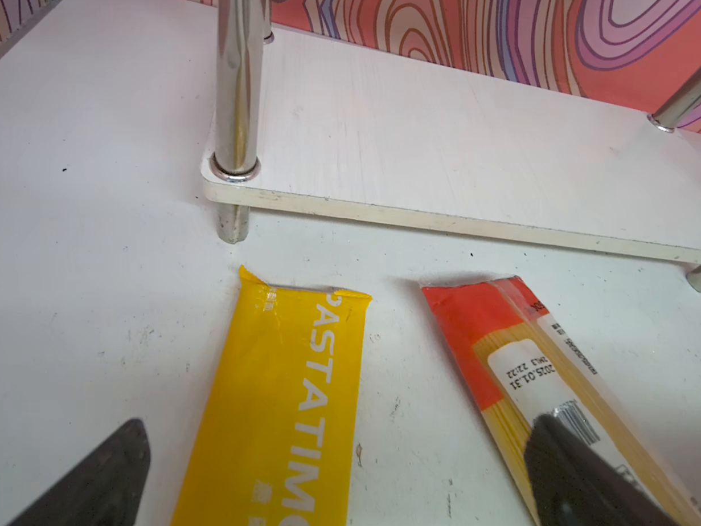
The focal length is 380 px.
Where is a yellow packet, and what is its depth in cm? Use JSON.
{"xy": [261, 510], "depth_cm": 17.6}
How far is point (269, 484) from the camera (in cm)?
18.2
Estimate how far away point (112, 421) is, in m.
0.204
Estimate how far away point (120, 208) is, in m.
0.281
